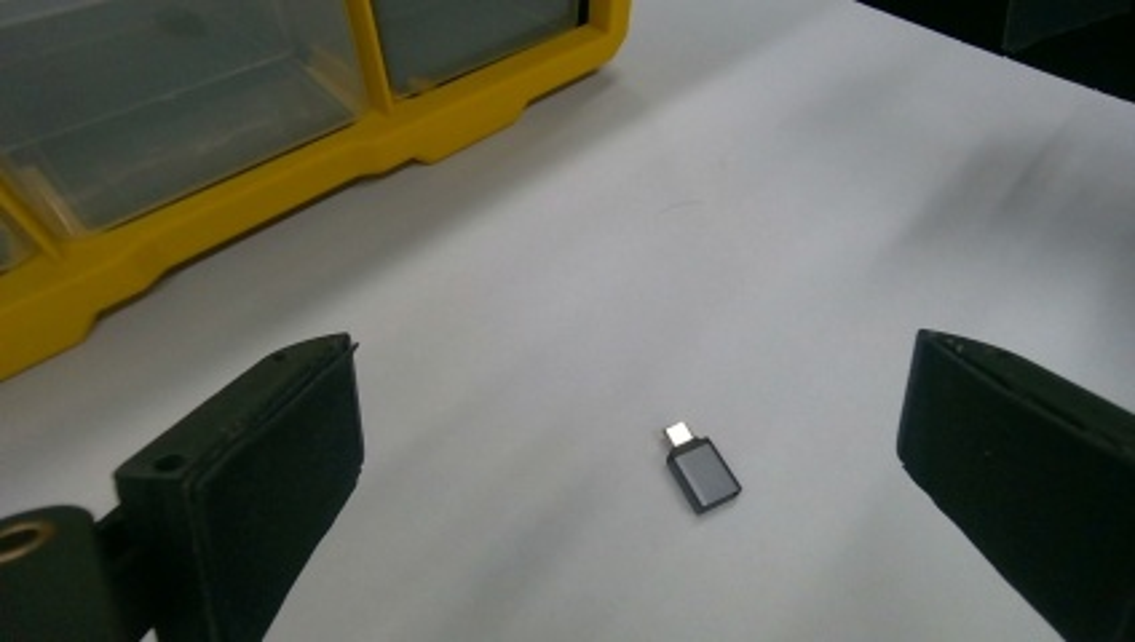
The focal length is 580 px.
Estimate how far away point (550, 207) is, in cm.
24.0
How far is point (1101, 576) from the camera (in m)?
0.062
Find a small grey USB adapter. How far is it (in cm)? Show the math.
Location: (710, 488)
Endpoints: (674, 426), (719, 502)
Size in pixels = √((719 − 674)² + (502 − 426)²) = 88 px
Actual size ≈ 2.6 cm
Distance = focal length × actual size ÷ size in pixels = 580 × 2.6 ÷ 88 = 17.1 cm
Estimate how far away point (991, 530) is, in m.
0.074
